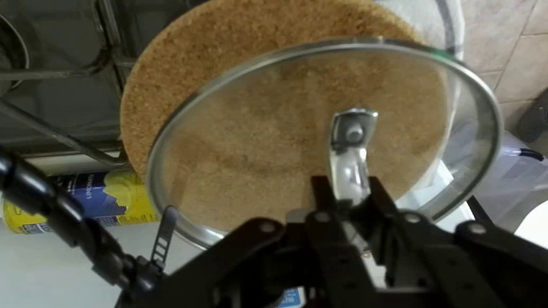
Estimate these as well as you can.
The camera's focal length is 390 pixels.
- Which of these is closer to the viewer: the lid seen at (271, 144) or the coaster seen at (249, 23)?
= coaster
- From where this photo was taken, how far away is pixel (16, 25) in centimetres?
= 29.3
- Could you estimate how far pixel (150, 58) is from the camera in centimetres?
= 17.3
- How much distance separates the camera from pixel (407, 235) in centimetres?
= 11.5
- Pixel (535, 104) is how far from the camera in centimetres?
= 155.3
